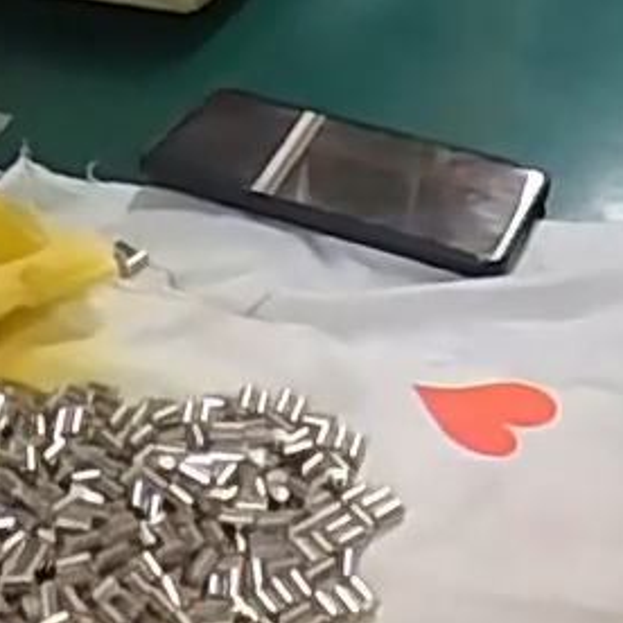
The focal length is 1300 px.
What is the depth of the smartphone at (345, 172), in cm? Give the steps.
Edge pixels: (170, 129), (528, 230)
Physical span parallel to the image plane ≈ 15.9 cm
Span in the image = √((528 − 170)² + (230 − 129)²) = 372 px
Distance from the camera = focal length × physical span ÷ span in the image = 1300 × 15.9 ÷ 372 = 55.6 cm
